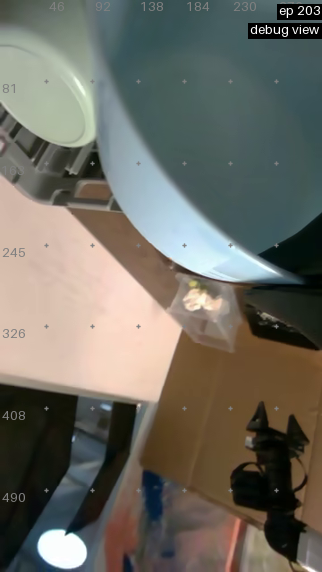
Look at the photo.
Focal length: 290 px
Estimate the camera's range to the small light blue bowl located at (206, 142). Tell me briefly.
The small light blue bowl located at (206, 142) sits about 12.6 centimeters away.
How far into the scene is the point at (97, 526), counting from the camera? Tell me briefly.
Approximately 114.7 centimeters.
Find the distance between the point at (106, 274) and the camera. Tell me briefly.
78.6 centimeters from the camera.
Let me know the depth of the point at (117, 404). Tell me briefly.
It's 108.5 centimeters away.
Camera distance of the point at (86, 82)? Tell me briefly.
I'd say 20.8 centimeters.
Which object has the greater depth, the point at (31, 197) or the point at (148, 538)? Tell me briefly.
The point at (148, 538) sits farther back.
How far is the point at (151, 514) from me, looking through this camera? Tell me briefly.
Depth: 112.9 centimeters.
